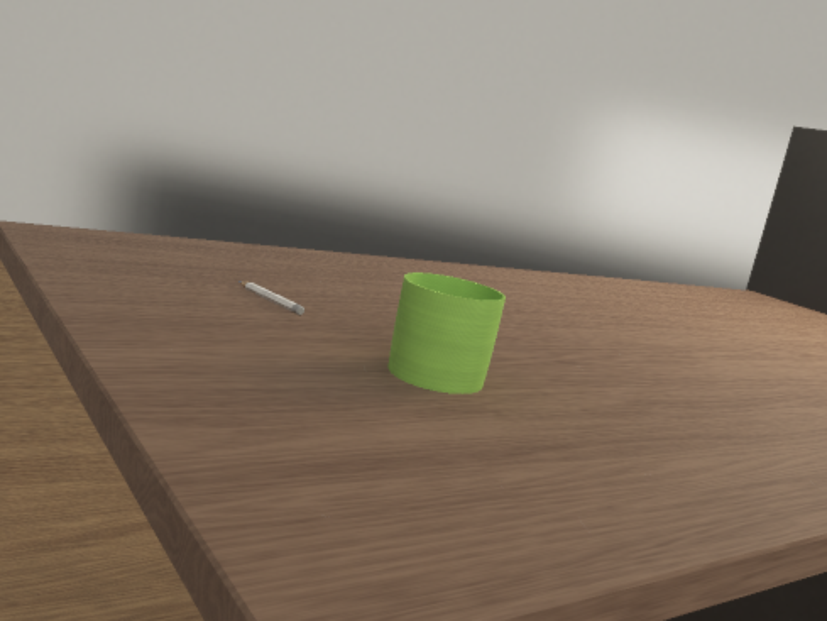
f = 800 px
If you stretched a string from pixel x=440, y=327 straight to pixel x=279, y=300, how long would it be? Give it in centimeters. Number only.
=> 22.6
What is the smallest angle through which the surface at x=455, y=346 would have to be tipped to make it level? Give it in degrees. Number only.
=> 89
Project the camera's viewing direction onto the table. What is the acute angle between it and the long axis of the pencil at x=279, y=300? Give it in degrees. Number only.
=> 49
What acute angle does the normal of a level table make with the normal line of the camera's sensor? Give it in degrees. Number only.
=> 77
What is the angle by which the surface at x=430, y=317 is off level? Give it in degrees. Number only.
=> 90
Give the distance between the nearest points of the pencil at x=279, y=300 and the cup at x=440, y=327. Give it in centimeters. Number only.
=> 12.8
